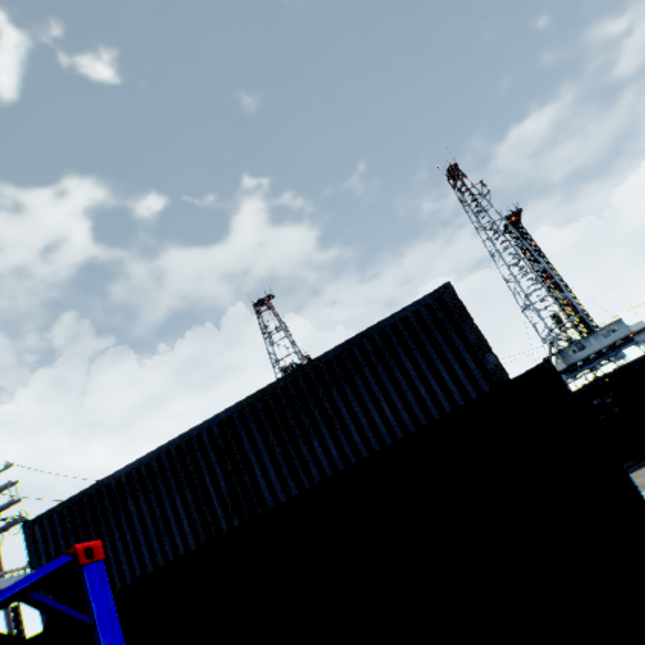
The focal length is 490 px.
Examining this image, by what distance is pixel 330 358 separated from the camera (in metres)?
11.4

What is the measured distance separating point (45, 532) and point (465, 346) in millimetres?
11288

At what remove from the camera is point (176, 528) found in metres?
11.4

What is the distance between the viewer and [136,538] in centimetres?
1168

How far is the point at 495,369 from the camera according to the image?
33.2 ft

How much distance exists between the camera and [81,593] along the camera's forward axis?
3.26 meters

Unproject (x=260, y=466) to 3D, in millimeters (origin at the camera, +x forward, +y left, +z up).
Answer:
(11207, 1384, -3358)

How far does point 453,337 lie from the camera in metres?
10.6

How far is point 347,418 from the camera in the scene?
35.7ft

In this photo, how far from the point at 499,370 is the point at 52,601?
8.88m

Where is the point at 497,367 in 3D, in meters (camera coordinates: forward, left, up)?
(10.13, -3.70, -1.00)

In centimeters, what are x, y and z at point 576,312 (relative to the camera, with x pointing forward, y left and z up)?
(5329, -2842, 84)

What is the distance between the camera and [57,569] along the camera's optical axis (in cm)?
322

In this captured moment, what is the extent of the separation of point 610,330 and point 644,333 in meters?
3.84

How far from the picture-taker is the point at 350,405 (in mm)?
10953
